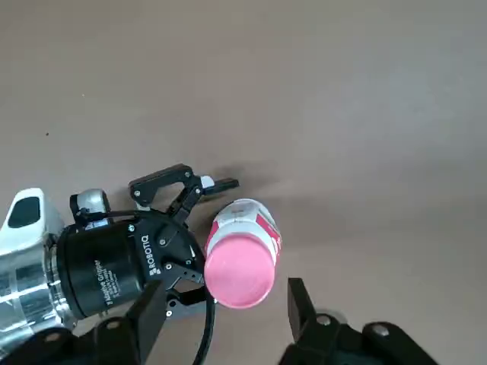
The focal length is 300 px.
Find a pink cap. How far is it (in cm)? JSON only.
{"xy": [239, 266], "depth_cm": 15.8}
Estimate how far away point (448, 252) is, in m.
0.344
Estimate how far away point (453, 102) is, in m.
0.340
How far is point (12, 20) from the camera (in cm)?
36.9
